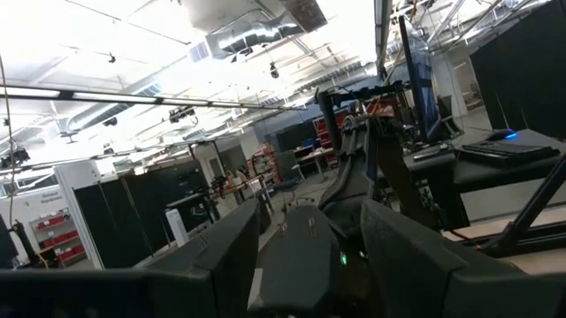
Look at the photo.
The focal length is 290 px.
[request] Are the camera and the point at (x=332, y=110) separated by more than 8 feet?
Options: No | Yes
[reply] No
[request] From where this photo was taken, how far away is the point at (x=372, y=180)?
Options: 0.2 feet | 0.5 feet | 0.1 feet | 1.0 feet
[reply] 1.0 feet
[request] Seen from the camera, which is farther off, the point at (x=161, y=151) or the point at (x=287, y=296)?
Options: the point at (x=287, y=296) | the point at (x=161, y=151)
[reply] the point at (x=161, y=151)
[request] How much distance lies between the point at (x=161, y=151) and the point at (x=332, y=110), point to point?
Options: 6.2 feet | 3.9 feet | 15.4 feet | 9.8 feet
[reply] 15.4 feet
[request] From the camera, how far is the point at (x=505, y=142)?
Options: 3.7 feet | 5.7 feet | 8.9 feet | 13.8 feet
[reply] 3.7 feet
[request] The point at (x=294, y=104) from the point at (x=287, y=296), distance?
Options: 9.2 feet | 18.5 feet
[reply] 18.5 feet
